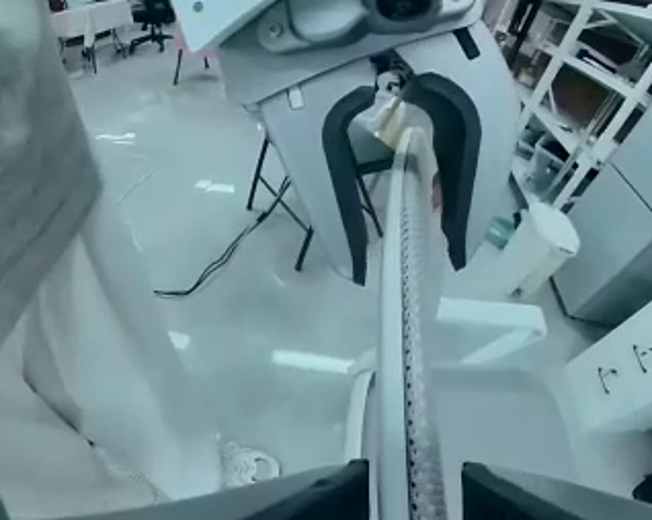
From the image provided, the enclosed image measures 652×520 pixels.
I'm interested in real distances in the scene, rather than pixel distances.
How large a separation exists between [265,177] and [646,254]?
1.828 meters

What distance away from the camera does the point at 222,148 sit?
5.952ft

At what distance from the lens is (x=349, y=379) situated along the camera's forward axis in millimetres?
938

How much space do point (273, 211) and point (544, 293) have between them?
1.426m

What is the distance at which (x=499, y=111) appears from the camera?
0.351ft

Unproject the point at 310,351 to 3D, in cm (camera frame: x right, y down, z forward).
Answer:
(-5.8, 29.7, 100.2)

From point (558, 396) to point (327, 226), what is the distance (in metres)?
1.362

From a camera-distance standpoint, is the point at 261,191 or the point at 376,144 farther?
the point at 261,191

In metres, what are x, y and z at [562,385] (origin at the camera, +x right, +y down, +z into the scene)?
(0.987, 0.521, 0.973)

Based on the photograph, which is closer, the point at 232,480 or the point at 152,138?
the point at 232,480

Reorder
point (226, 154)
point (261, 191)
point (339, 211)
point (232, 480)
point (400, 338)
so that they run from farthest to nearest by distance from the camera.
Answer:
1. point (226, 154)
2. point (261, 191)
3. point (232, 480)
4. point (339, 211)
5. point (400, 338)

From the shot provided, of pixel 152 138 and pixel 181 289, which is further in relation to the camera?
pixel 152 138

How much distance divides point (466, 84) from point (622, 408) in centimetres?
126.4

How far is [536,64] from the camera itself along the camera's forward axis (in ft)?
8.048

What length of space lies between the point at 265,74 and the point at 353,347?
98.5 centimetres

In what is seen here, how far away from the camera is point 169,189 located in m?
1.522

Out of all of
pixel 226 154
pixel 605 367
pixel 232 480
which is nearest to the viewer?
pixel 232 480

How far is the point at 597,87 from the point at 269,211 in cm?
267.3

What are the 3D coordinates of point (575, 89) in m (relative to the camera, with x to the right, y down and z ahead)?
(1.935, -1.557, 1.924)

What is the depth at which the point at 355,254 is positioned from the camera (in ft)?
0.474

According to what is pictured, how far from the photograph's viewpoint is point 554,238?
1022mm

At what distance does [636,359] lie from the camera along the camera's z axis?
67.2 cm

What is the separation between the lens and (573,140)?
138.8cm
